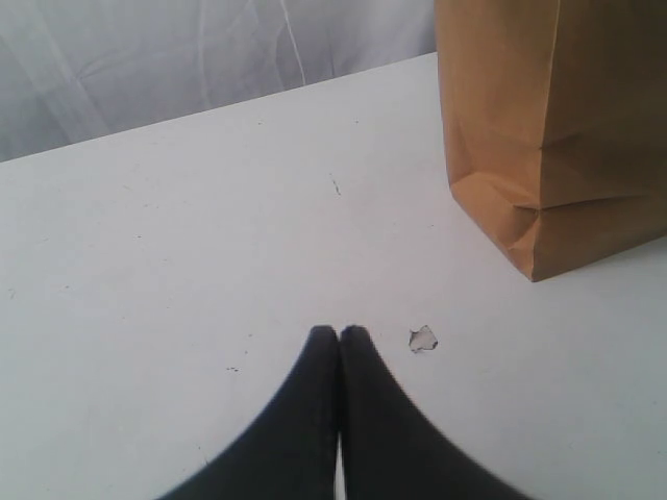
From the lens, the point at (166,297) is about 46.7 cm away.
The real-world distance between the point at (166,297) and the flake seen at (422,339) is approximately 23.4 cm.
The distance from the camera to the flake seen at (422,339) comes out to 38.4 cm.
